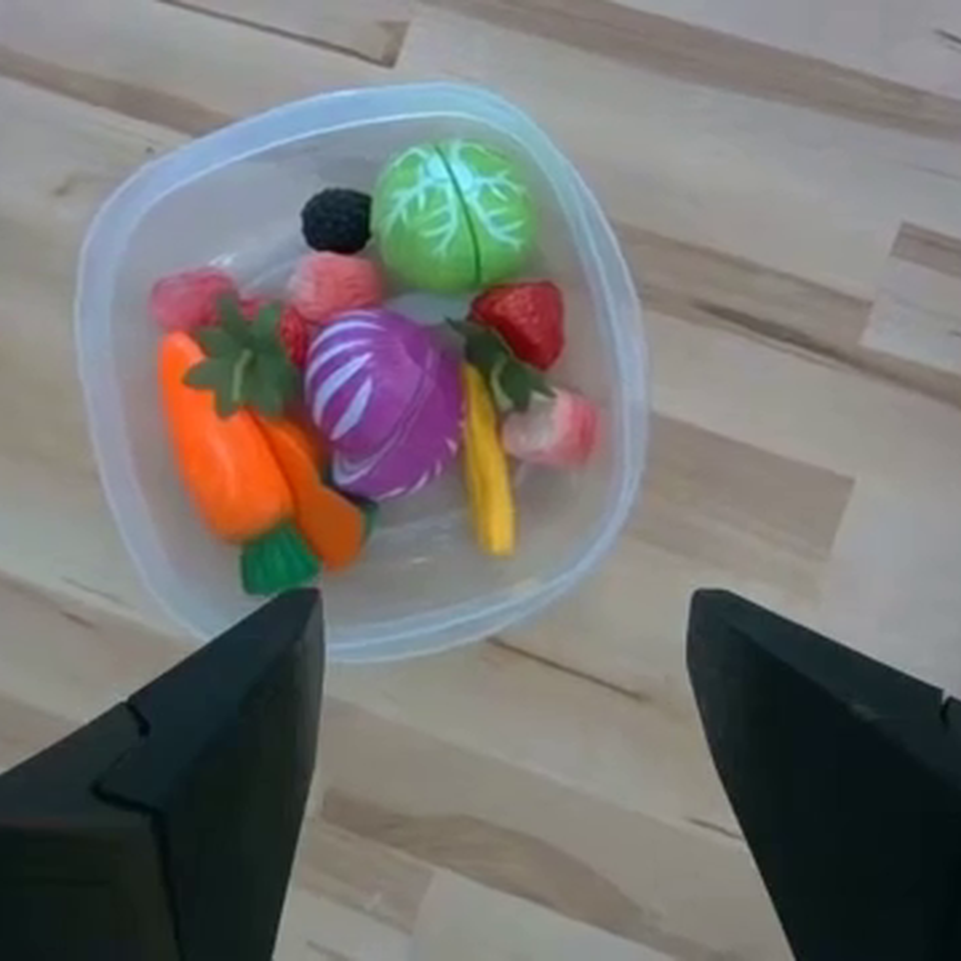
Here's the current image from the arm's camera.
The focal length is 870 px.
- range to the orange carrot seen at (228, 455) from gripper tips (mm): 185
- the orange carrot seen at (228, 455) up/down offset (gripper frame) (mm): 32 down
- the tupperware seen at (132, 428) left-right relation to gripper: left
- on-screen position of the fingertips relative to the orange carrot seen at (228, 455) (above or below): below
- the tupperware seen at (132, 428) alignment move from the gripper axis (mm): 129 left / 39 down
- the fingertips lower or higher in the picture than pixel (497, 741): higher
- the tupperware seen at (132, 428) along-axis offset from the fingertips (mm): 214
